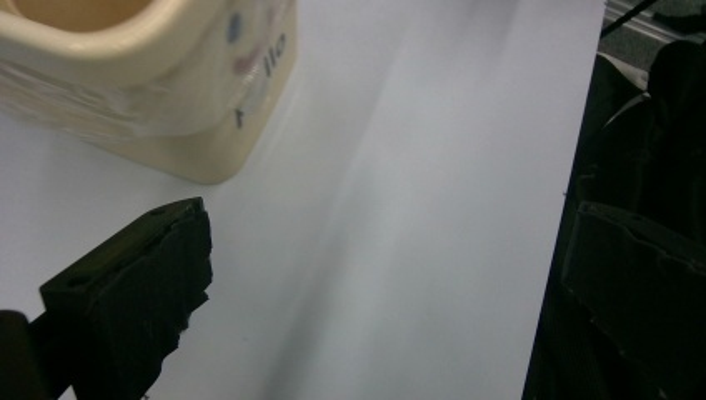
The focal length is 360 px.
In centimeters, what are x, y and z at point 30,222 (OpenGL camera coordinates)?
(-21.0, -1.4, -23.4)

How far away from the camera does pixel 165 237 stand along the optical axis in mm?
73

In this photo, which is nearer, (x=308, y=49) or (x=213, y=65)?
(x=213, y=65)

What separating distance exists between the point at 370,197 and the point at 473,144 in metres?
0.093

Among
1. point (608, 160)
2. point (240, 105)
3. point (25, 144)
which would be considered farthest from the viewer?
point (608, 160)

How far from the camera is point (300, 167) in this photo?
26.0 cm

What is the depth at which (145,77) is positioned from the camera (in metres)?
0.124

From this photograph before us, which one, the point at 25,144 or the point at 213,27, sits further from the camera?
the point at 25,144

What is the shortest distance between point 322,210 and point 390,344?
99 mm

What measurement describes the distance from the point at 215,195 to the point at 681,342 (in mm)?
242

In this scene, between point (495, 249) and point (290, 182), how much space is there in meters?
0.153

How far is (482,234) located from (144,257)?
0.233 meters

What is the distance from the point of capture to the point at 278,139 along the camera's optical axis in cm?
26.5

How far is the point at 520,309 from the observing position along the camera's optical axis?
24.6cm

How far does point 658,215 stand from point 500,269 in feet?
0.397

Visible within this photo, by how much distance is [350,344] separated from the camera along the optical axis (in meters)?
0.229

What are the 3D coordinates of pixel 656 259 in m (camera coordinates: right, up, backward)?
(0.056, -0.011, -0.066)

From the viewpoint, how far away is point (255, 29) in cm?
18.5

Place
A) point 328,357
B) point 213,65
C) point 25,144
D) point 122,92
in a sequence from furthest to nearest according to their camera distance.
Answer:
point 25,144, point 328,357, point 213,65, point 122,92

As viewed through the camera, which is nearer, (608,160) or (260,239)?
(260,239)

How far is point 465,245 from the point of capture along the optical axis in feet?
0.837

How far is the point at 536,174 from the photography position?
27.7 centimetres

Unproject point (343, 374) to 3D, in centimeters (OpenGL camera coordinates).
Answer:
(-0.6, -10.8, -22.4)
